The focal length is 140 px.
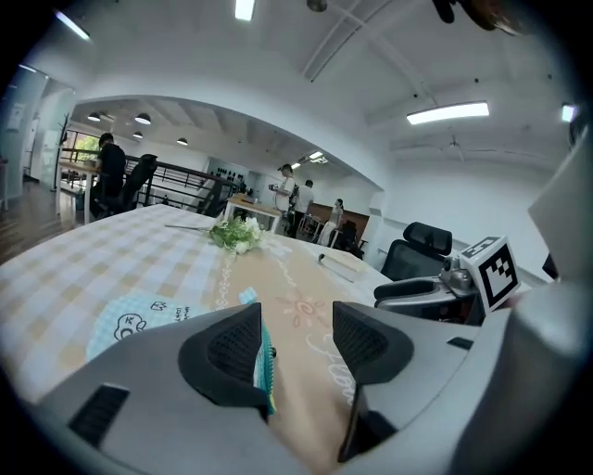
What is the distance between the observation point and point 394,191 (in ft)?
10.613

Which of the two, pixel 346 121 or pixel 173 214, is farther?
pixel 346 121

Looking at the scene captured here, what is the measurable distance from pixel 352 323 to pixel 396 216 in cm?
392.5

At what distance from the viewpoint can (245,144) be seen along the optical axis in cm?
431.2

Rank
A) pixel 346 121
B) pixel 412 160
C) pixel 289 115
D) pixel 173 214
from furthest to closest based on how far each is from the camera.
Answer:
pixel 412 160 → pixel 346 121 → pixel 289 115 → pixel 173 214

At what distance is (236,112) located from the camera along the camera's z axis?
6.278 ft

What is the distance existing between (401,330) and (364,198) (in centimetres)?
467.8

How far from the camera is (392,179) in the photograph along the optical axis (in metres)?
3.346

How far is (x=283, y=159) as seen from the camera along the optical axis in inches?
193.38

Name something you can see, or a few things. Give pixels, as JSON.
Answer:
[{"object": "teal strip", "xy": [265, 363]}]

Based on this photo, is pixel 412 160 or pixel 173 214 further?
pixel 412 160

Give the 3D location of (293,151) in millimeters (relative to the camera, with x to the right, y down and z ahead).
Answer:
(-100, -3225, 4841)

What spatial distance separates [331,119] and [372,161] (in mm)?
1470

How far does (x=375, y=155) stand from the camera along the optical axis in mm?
2988

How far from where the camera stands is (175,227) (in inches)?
14.84

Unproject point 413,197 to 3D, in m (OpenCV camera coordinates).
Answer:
(2.844, -0.952, 2.728)

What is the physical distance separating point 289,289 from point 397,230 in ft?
12.032

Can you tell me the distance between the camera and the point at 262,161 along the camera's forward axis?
472.9 cm
